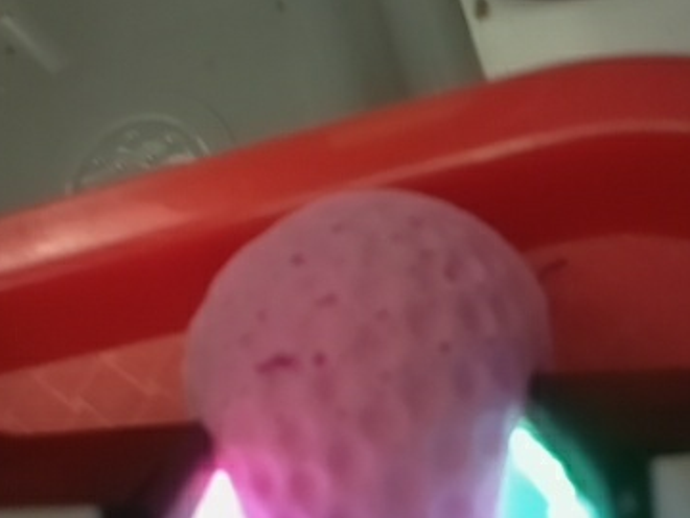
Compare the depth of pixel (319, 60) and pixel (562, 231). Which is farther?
pixel (319, 60)

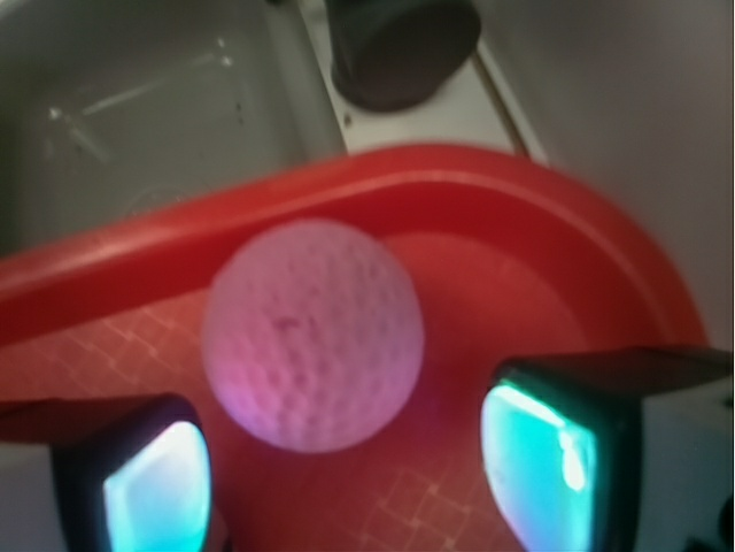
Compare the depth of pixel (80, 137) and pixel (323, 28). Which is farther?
pixel (80, 137)

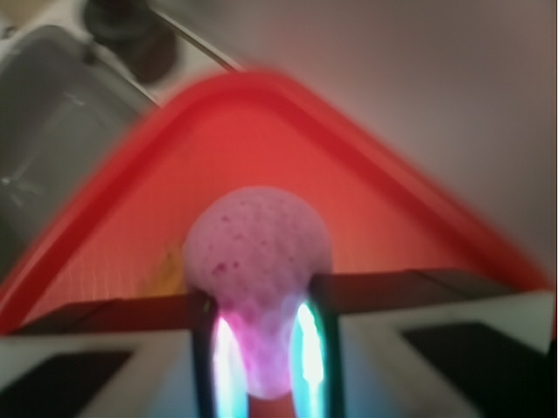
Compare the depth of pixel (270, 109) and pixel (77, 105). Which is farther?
pixel (77, 105)

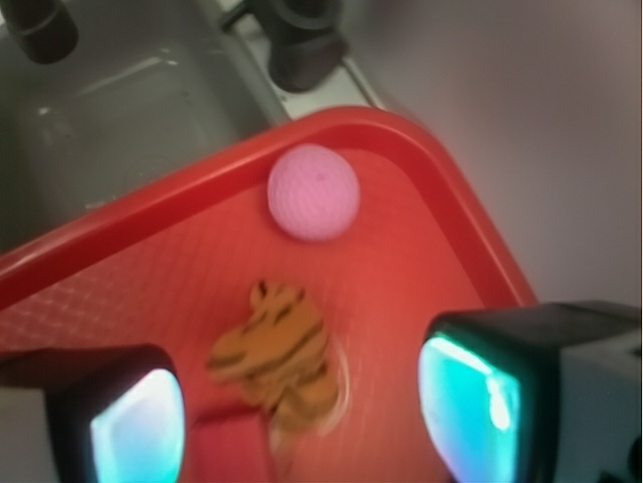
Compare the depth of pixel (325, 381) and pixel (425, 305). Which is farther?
pixel (425, 305)

